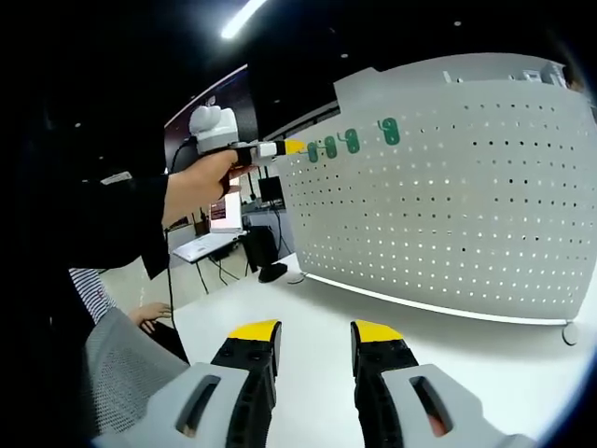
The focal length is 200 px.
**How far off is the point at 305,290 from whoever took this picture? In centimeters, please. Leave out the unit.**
47.9

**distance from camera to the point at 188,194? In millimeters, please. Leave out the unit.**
239

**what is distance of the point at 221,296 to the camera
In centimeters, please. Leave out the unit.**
51.3

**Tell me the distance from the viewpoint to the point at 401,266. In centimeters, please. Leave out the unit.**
32.5

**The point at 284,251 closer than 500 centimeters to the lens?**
Yes.

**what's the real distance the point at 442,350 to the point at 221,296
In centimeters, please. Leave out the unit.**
55.2

